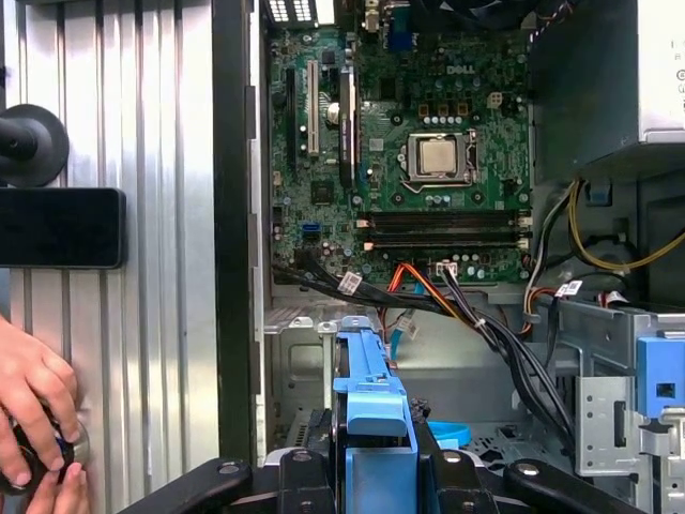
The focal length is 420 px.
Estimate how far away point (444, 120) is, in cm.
39.8
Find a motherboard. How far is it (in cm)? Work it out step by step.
Position in the image: (400, 165)
Endpoints: (271, 148), (528, 148)
Size in pixels = 528 - 271 = 257 px
Real size: about 24.4 cm
Depth = focal length * real size / size in pixels = 420 * 24.4 / 257 = 39.9 cm
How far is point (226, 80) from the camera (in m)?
0.245
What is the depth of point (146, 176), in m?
0.422
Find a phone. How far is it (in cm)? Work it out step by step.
Position in the image: (54, 227)
Endpoints: (61, 267), (63, 188)
Size in pixels = sqrt((63 - 61)^2 + (267 - 188)^2) = 79 px
Real size: about 7.8 cm
Depth = focal length * real size / size in pixels = 420 * 7.8 / 79 = 41.5 cm
